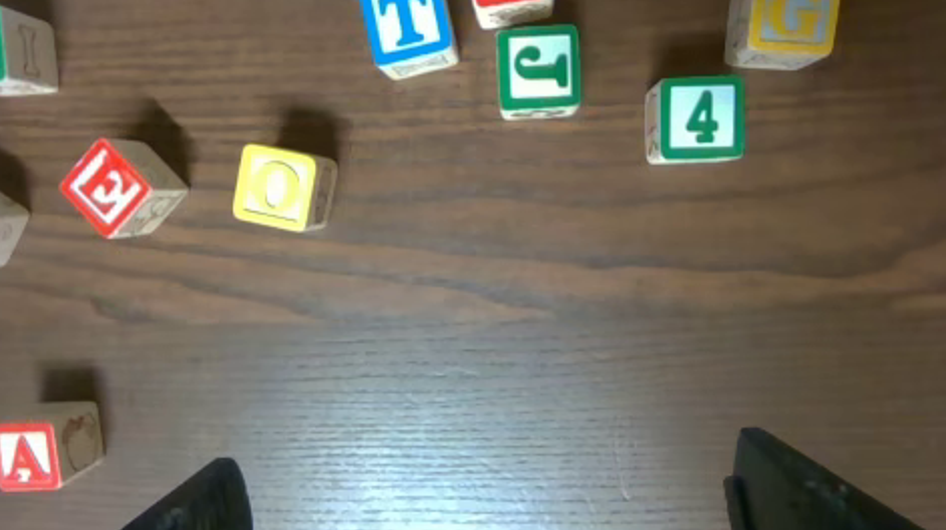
Could you tell me the side and height adjustment to line the gripper up with the cube located at 691,103? A rough figure will do. Write numbers in words.
right eight centimetres and up two centimetres
Give the straight-line distance between the block located at 782,29 and the tool tip. A rough figure will do. Write numbers in words.
twenty-one centimetres
distance from camera to the cube located at 691,103? A rough figure will do. Write numbers in words.
twenty-four centimetres
